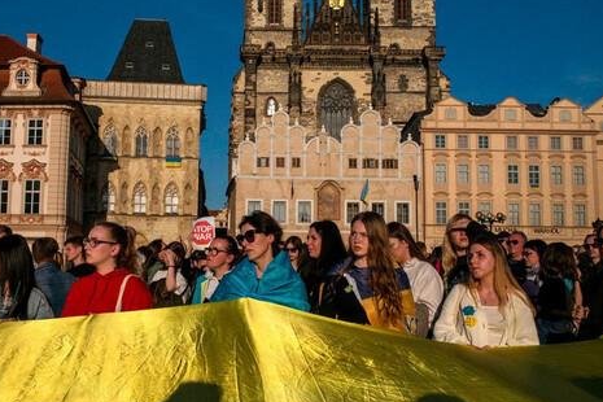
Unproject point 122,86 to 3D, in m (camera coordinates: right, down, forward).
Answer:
(-12.67, -8.13, 53.27)

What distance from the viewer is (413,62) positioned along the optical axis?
63.0m

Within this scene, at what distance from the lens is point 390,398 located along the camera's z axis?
13.8 feet

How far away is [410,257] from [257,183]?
4167 cm

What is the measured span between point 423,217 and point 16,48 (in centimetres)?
2822

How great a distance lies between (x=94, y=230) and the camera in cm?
518

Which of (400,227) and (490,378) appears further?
(400,227)

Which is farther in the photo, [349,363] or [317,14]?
[317,14]

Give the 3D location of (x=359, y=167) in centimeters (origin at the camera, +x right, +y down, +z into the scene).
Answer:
(380, -216, 4937)

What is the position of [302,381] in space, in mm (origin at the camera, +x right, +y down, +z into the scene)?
(7, 992, 4166)

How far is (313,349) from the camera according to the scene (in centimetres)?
441

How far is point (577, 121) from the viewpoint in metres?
50.9

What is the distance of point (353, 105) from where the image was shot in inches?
2479

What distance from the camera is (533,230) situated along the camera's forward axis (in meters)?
49.8

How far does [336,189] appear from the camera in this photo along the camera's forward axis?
48.7 meters

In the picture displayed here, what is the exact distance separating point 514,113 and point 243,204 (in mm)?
19110

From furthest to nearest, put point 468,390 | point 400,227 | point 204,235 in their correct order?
point 204,235 → point 400,227 → point 468,390

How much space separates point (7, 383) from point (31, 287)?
5.26 feet

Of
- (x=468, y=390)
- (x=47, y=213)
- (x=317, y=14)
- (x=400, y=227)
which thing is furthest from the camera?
(x=317, y=14)

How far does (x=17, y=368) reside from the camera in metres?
4.33

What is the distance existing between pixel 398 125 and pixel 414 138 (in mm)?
8070

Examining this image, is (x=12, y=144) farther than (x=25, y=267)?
Yes

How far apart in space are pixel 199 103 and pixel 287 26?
15.2m
